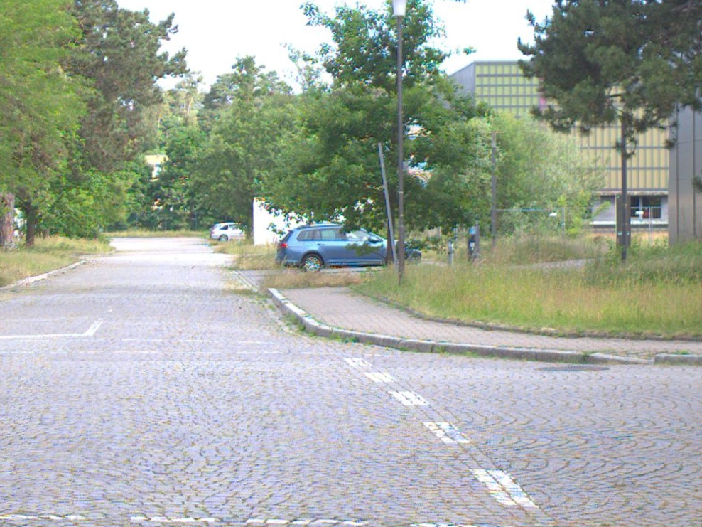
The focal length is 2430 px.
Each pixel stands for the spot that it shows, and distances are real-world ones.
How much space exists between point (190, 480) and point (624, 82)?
96.9 feet

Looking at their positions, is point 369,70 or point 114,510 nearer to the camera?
point 114,510

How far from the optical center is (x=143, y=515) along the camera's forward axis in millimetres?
12218

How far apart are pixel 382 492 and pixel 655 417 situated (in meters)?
5.40

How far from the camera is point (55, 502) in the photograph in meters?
12.7

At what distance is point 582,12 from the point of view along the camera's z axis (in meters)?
43.3

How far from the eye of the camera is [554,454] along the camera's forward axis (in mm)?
15432

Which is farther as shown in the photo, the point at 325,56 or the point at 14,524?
the point at 325,56

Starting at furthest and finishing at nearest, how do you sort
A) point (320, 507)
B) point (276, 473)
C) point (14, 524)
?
point (276, 473)
point (320, 507)
point (14, 524)

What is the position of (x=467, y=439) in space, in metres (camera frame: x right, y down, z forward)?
(0.78, 1.18, 16.54)

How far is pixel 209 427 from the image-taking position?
17352mm

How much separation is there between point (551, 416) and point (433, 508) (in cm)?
565

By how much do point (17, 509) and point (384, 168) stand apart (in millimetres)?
40265

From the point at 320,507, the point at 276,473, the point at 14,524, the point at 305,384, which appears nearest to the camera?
the point at 14,524

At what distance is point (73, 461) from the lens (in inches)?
580

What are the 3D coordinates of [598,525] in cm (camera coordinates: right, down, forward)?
(127, 133, 1254)

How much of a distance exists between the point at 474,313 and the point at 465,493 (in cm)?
2030

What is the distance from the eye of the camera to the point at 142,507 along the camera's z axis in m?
12.6

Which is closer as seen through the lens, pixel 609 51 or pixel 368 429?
pixel 368 429

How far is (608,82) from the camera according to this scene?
42.6 m

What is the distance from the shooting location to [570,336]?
30961 mm

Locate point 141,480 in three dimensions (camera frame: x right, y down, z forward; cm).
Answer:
(-119, 123, 1387)

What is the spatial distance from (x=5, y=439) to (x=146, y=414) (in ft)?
6.70
